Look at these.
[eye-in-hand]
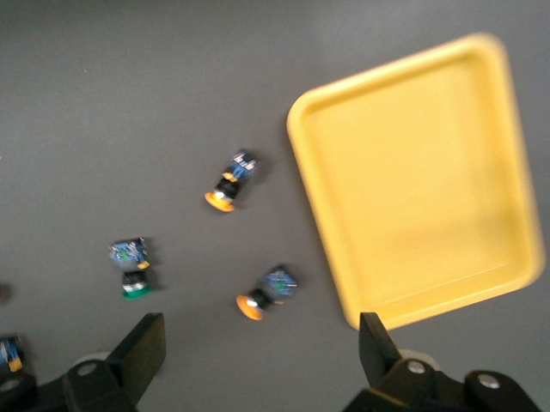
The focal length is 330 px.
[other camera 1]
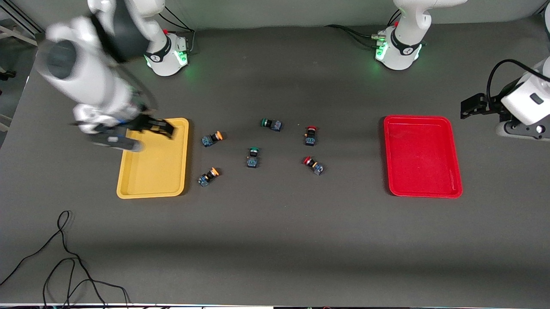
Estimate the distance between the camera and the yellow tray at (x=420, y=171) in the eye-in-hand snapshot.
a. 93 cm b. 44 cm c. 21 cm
b.
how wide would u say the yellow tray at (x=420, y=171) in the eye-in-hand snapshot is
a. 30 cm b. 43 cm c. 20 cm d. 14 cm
a.
